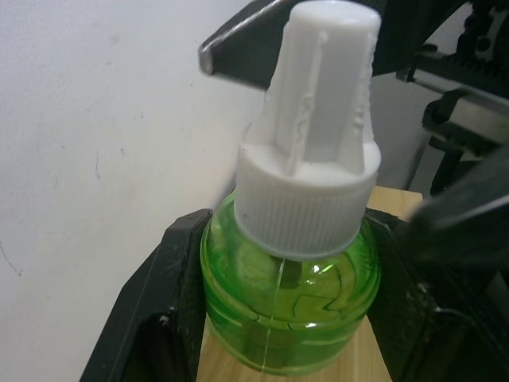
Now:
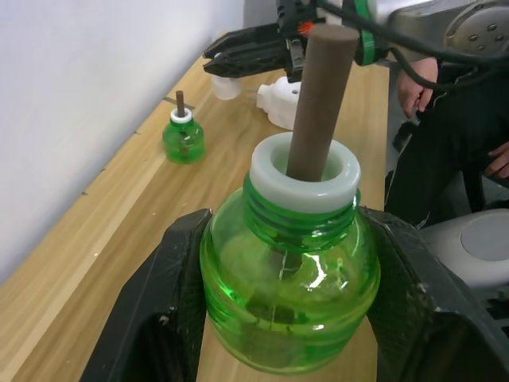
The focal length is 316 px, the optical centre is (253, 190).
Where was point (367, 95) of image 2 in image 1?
hidden
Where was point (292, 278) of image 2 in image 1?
moved
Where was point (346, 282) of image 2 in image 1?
moved
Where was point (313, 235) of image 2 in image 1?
moved
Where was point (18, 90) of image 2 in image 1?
[60, 310]
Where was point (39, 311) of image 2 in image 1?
out of view
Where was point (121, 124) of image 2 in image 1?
hidden
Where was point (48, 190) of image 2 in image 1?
out of view
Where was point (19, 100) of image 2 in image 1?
[60, 321]
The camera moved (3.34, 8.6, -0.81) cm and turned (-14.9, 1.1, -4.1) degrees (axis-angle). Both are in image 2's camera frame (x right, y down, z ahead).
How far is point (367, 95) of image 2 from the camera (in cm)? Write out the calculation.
In image 1: hidden, so can't triangulate
Estimated depth ≈ 48.1 cm
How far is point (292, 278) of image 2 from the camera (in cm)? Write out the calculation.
In image 1: it moved, so can't triangulate
Estimated depth ≈ 6.5 cm
